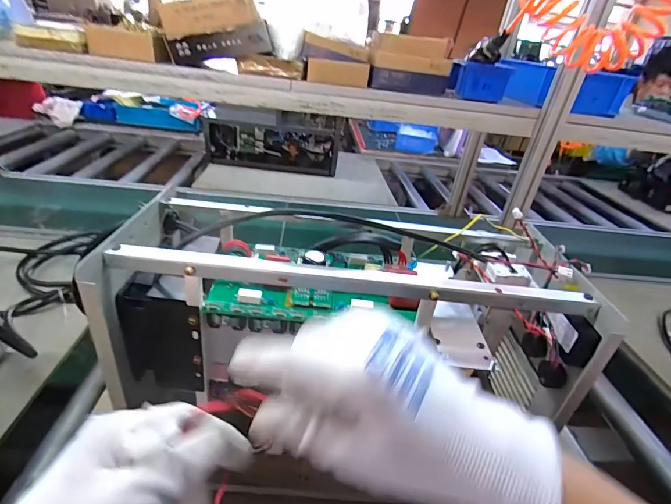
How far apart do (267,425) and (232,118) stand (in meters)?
1.50

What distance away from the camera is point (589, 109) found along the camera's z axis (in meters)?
0.86

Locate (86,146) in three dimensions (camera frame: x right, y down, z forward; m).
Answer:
(-1.086, -0.458, 1.617)

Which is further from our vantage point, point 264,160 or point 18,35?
point 264,160

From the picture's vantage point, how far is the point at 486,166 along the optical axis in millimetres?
1970

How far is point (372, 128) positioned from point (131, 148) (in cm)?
134.5

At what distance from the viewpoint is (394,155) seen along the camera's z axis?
1929 millimetres

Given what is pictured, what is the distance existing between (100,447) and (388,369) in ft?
0.51

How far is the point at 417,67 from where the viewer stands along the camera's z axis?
81.1 cm

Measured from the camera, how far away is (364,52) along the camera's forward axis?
81.8cm

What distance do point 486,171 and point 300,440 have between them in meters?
2.04

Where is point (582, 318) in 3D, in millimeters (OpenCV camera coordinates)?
(240, 64, 359)

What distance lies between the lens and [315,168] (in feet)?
5.23

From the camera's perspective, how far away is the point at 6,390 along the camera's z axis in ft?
1.73

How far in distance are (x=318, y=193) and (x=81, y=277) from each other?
3.885 feet

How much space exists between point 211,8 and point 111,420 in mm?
759

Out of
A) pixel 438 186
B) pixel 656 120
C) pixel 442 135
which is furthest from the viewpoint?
pixel 442 135

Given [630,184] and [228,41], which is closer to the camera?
[228,41]

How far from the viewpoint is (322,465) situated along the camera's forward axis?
18.6 centimetres

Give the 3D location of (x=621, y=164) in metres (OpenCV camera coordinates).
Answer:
(1.566, -0.476, 2.032)

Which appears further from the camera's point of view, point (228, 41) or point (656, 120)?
point (656, 120)

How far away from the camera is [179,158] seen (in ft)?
6.11

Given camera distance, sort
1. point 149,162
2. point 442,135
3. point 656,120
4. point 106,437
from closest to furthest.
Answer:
1. point 106,437
2. point 656,120
3. point 149,162
4. point 442,135
